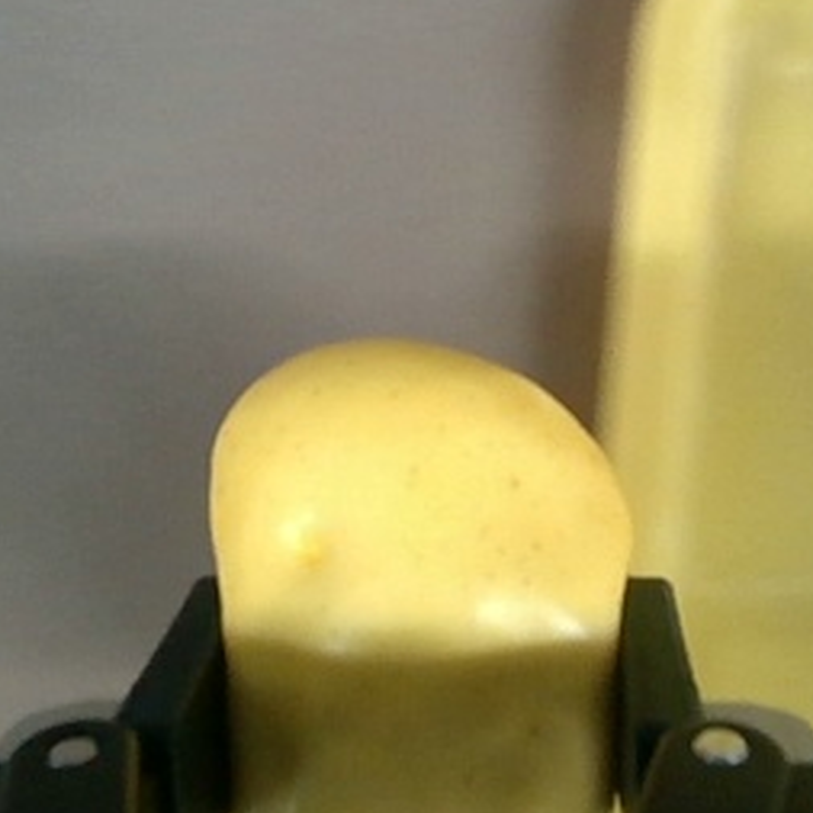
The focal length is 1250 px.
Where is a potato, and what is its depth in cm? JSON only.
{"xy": [416, 551], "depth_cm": 14.1}
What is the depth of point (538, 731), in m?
0.14
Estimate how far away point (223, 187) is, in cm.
26.1
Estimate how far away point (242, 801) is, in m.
0.14
